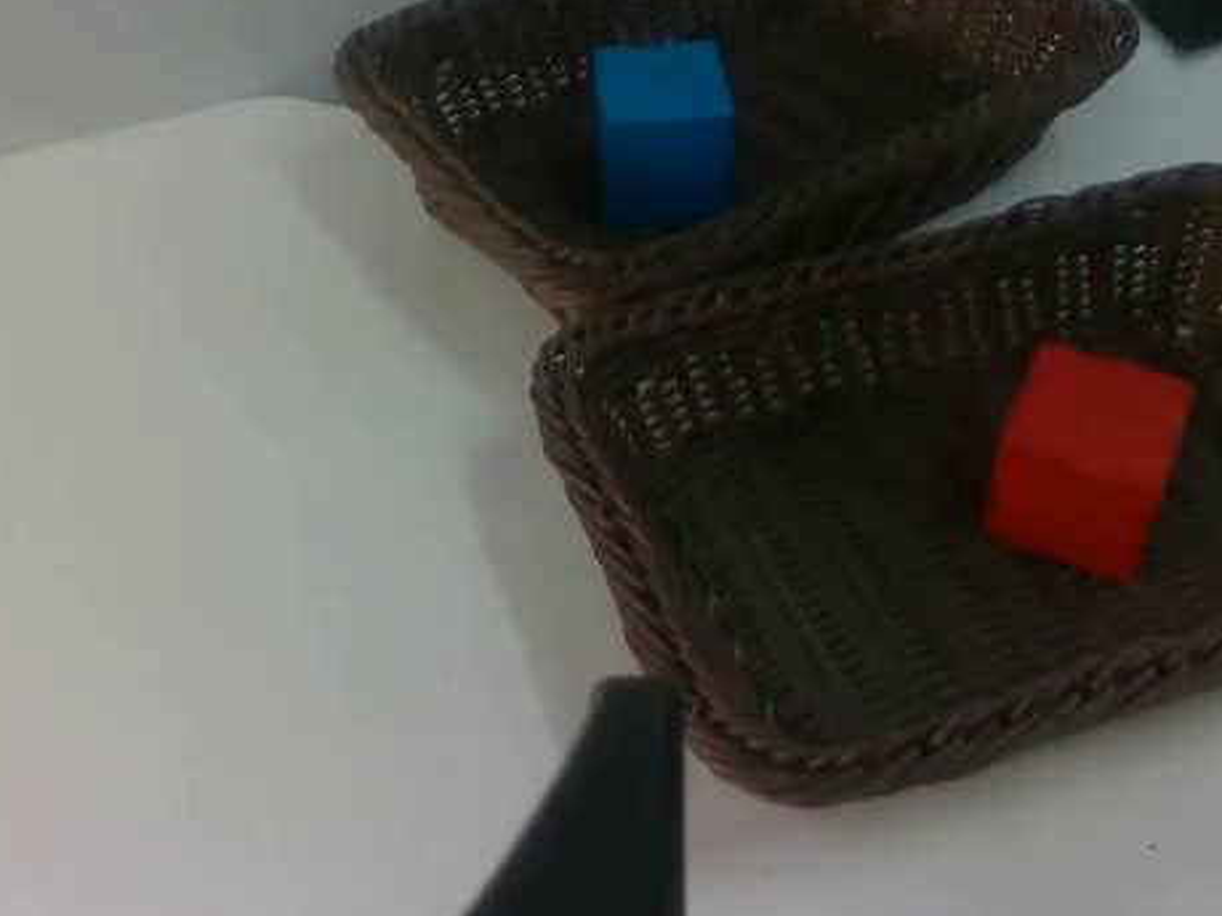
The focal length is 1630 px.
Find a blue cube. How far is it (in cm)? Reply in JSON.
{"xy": [664, 131], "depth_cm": 61.7}
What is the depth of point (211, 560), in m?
0.549
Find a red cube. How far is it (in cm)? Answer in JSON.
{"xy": [1090, 459], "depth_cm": 50.0}
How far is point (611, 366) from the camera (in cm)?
54.0
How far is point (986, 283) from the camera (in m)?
0.581
